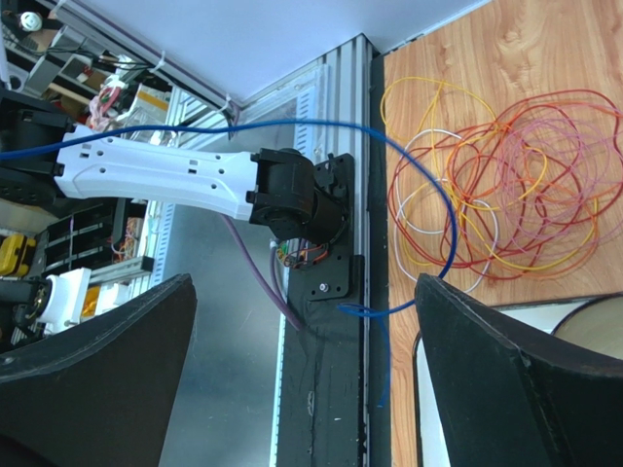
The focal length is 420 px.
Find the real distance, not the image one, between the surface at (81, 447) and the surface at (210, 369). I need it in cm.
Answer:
My estimate is 60.3 cm.
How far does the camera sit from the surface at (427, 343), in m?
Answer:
Looks like 0.133 m.
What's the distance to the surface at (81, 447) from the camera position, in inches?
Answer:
It's roughly 2.9 in from the lens.
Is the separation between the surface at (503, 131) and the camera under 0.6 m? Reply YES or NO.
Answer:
YES
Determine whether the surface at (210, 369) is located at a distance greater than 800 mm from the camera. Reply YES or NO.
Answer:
NO
